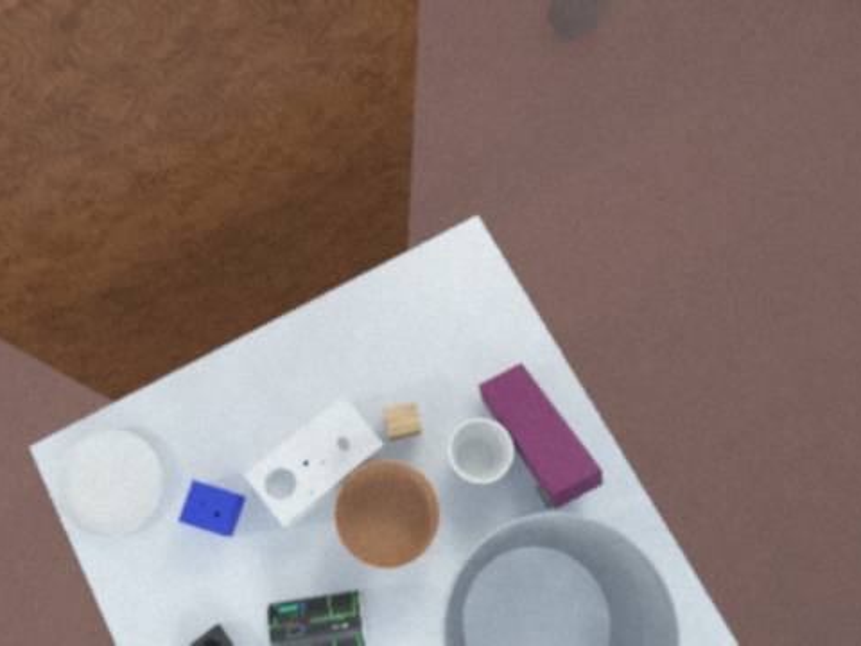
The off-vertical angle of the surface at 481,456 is 89°.
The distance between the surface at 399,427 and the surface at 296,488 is 15 cm.
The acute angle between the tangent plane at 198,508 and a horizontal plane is 1°.
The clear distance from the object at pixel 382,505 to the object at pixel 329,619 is 4 cm.
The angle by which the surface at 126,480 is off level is 0°.
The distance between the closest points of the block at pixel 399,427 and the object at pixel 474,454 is 4 cm.
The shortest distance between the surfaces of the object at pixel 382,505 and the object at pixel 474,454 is 4 cm.
